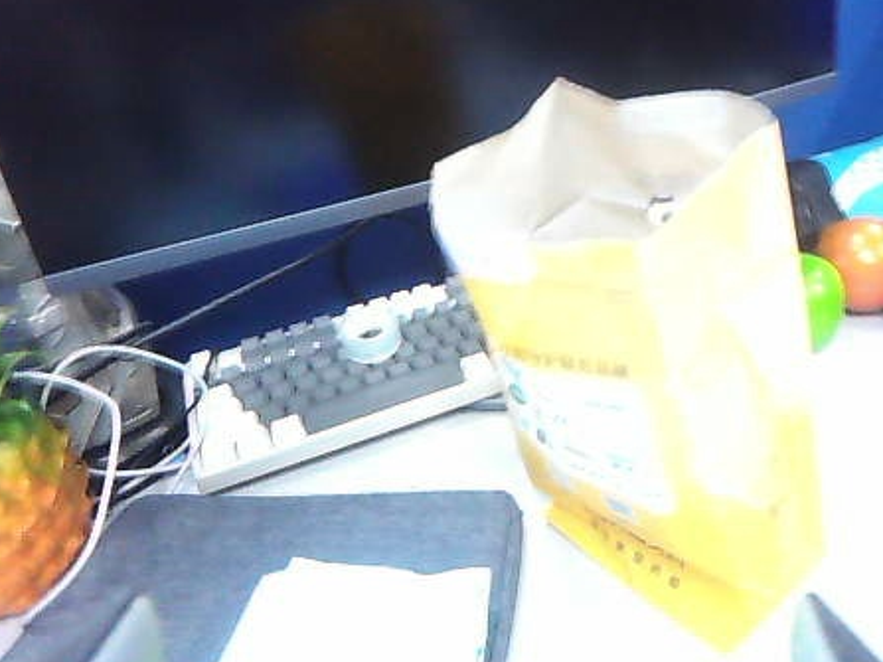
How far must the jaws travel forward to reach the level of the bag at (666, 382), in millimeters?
about 234 millimeters

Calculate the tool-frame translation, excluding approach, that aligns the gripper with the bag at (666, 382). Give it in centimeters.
5.4 centimeters to the right, 15.2 centimeters down

